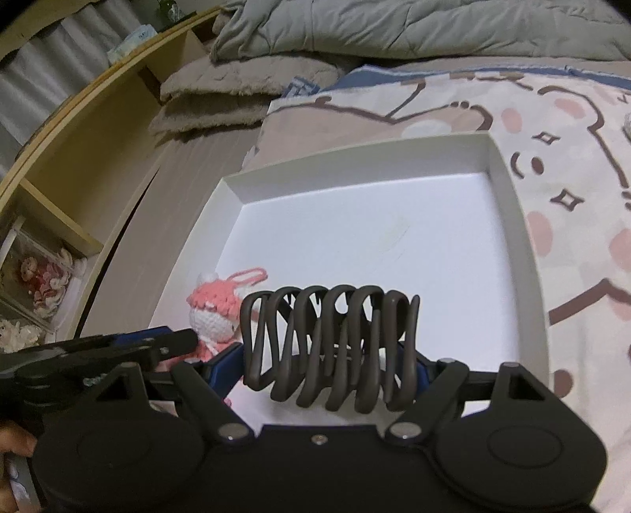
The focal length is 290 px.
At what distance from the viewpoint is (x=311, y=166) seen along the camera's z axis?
30.5cm

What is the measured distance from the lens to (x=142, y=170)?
0.628m

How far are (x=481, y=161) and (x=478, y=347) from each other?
0.180 metres

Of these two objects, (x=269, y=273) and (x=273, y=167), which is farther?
(x=273, y=167)

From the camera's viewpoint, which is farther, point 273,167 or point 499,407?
point 273,167

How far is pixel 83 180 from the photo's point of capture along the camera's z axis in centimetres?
59.7

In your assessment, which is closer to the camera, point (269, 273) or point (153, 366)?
point (153, 366)

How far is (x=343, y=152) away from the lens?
28.2 centimetres

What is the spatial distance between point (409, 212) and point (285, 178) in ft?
0.487

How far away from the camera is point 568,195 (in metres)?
0.196

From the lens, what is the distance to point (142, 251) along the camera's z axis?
45.5 cm

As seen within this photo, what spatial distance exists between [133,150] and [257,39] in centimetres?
57.3

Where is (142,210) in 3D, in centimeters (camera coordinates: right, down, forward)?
(-38.5, -13.7, 54.0)

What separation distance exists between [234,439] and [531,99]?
0.451 meters

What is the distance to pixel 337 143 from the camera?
0.378 meters

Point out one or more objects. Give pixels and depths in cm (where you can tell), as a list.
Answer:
- grey duvet (394, 28): 40.9 cm
- cartoon-print blanket (571, 189)

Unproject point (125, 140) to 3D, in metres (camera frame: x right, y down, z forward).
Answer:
(-0.627, -0.427, 0.714)

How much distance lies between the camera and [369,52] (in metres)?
0.467
